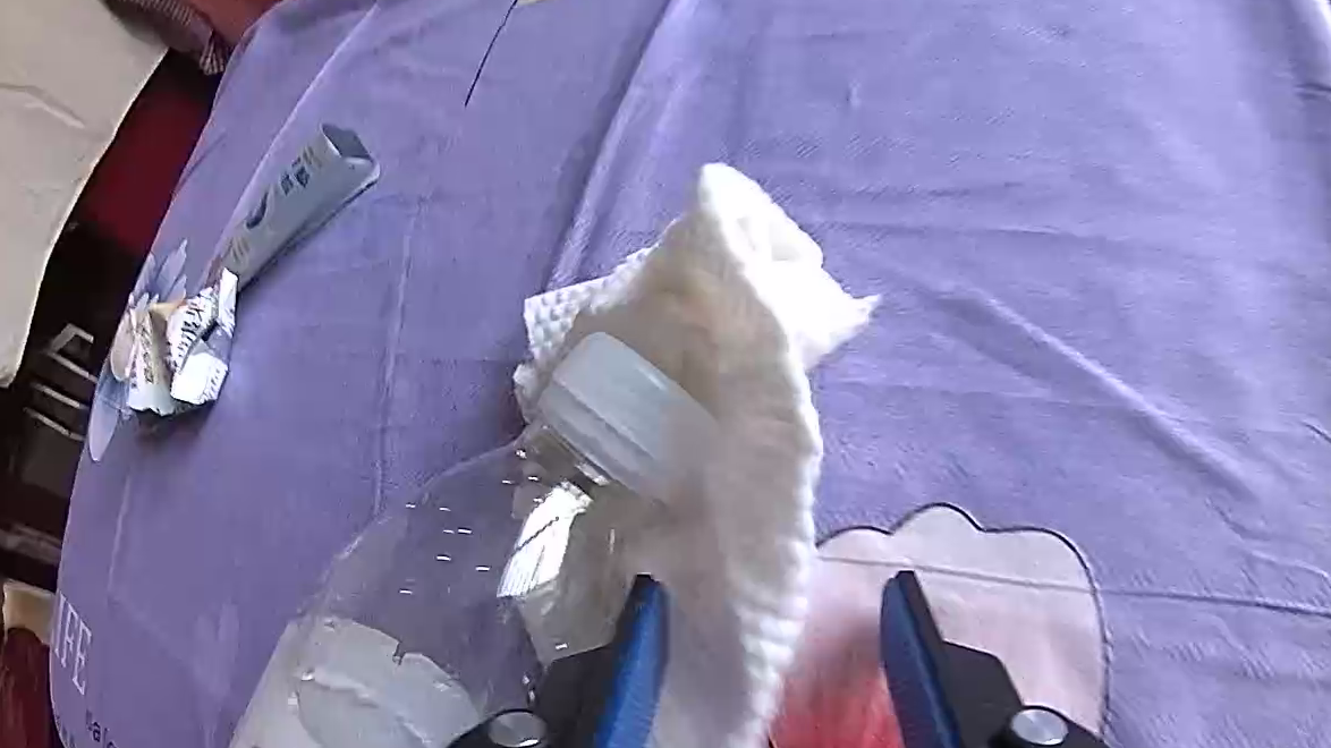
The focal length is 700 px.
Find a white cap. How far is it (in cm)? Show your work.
Pixel: (622, 407)
Edge pixels: (592, 464), (662, 374)
Apparent span = √((662 − 592)² + (464 − 374)²) = 114 px
Physical span ≈ 1.9 cm
Depth = focal length × physical span ÷ apparent span = 700 × 1.9 ÷ 114 = 11.7 cm
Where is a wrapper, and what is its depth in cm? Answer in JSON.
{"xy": [169, 350], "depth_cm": 20.7}
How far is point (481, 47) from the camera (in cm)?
24.9
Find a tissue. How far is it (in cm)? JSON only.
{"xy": [759, 452], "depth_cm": 10.0}
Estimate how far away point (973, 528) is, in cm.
13.0
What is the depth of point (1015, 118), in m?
0.16
